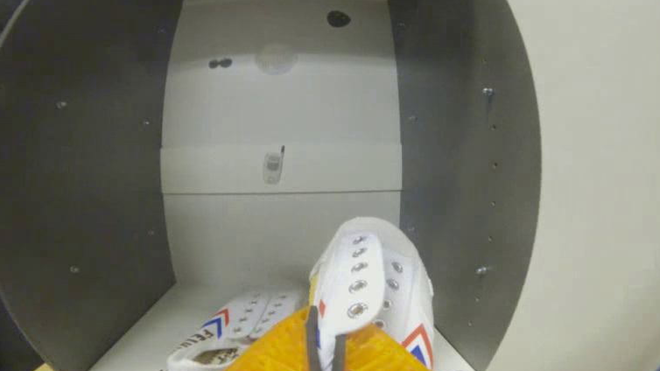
Input: Point to the cabinet floor.
Output: x=145, y=346
Input: I need to know if the back panel at x=277, y=111 is closer than 0.2 m to the camera.
Output: No.
Input: Next, the distance between pixel x=333, y=167 and pixel x=202, y=99. Report lengths in meters.
Output: 0.212 m.
Input: In this picture, how far from the camera is pixel x=244, y=161, in meters?
Output: 0.363 m.
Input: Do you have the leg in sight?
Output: No.
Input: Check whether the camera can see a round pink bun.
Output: No.
